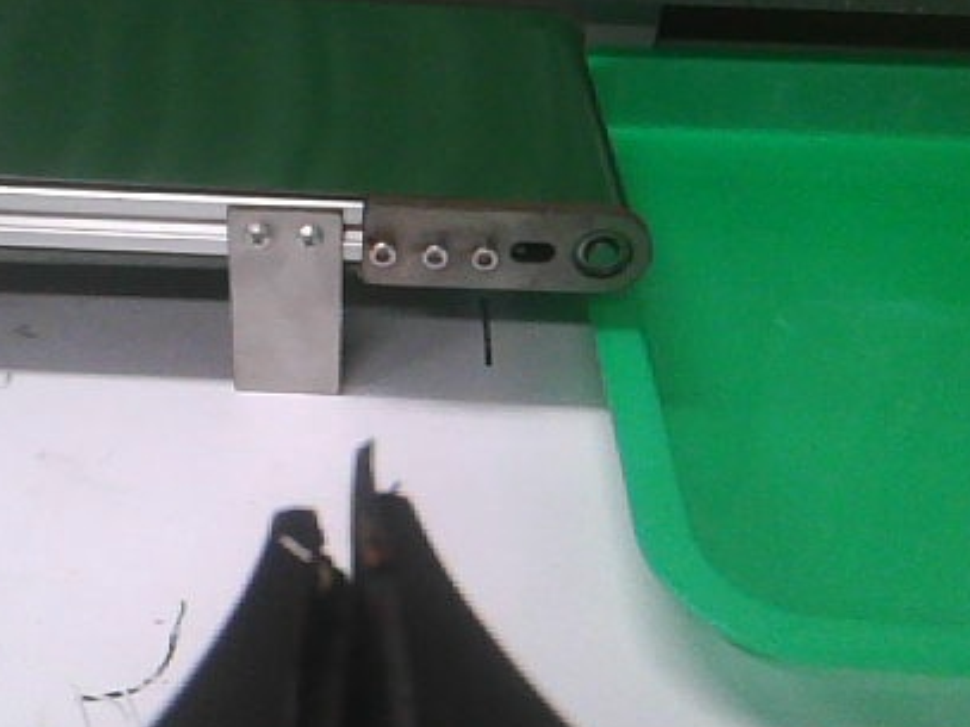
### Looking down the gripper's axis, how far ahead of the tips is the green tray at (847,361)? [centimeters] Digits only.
25.2

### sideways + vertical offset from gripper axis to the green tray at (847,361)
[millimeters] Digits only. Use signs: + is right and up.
(165, -90)

